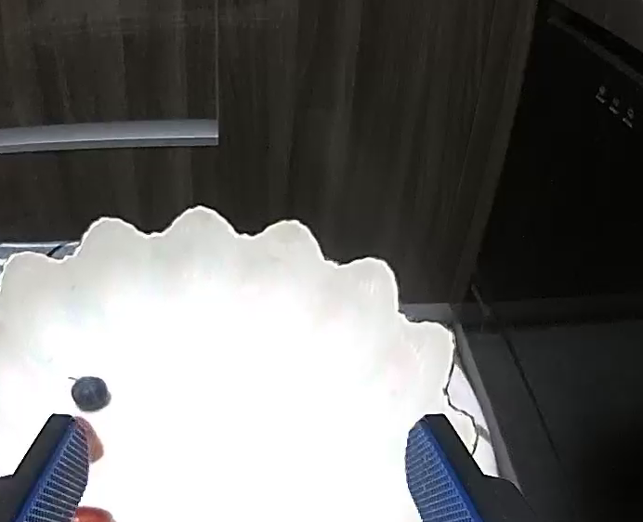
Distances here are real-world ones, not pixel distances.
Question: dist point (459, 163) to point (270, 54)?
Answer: 32.3 centimeters

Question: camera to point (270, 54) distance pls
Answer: 69.1 centimeters

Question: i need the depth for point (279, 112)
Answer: 74.6 centimeters

